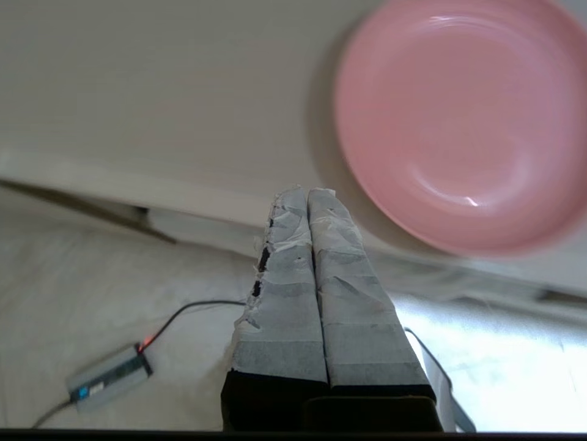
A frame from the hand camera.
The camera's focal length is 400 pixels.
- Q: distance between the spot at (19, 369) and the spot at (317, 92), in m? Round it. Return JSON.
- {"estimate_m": 1.20}
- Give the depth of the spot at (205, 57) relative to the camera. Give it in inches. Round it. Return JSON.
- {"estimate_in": 11}
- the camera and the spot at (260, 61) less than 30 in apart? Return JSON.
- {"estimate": true}
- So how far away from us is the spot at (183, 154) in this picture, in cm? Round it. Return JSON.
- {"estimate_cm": 28}
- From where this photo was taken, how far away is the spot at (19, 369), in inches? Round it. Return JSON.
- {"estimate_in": 42}
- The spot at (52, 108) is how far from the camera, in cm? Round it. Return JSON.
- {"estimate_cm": 28}
